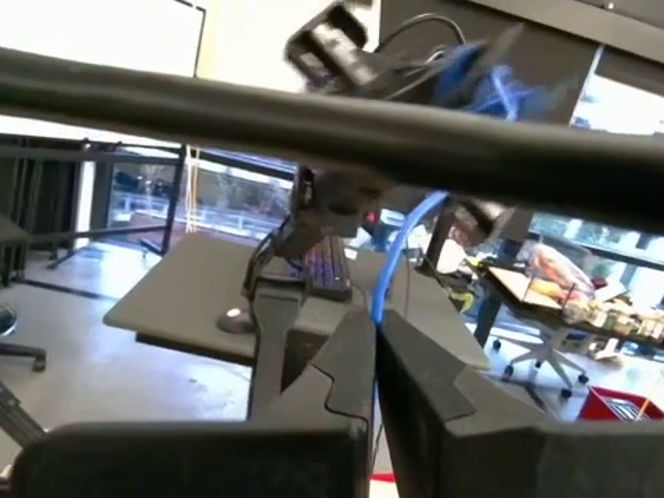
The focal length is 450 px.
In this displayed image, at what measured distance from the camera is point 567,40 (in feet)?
9.858

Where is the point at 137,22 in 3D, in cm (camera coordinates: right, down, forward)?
(-105.5, -122.8, 240.9)

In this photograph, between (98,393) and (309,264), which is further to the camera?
(98,393)

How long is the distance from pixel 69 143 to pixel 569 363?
3529 mm

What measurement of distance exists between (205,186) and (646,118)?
3249 millimetres

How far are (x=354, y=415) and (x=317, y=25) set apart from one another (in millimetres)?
272

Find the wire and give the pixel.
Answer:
(379,307)

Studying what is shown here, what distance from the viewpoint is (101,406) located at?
182.7cm

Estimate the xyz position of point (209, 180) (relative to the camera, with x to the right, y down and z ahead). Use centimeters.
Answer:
(-88.1, -49.4, 322.1)

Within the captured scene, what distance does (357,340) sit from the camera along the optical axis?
0.280 feet

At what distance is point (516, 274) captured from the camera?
7.647 ft

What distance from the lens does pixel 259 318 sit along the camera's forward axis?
0.601 m

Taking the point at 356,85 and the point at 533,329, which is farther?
the point at 533,329

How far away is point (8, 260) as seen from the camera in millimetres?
2416

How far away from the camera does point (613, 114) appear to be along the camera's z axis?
3216 millimetres

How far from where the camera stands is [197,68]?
2.815 metres

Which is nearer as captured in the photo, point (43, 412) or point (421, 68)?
point (421, 68)

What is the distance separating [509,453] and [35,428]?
0.651 metres
